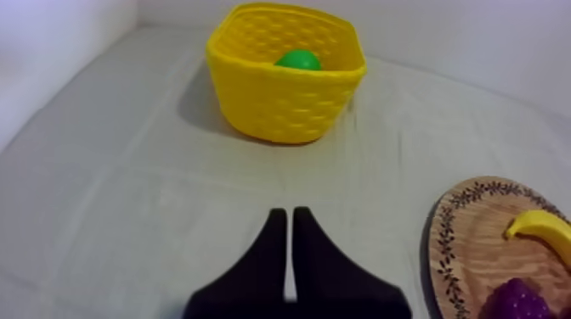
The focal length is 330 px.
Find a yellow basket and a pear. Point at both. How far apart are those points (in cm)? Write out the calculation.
Yellow basket: at (280, 106), depth: about 37.4 cm
Pear: at (297, 60), depth: about 47.7 cm
Offset in the image plane: about 9.2 cm
Depth offset = 47.7 - 37.4 = 10.3 cm
Total distance = sqrt(offset in the image plane^2 + depth offset^2) = sqrt(9.2^2 + 10.3^2) = 13.8 cm
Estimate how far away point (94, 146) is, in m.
0.40
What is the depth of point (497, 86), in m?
0.64
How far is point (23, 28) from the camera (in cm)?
34.7
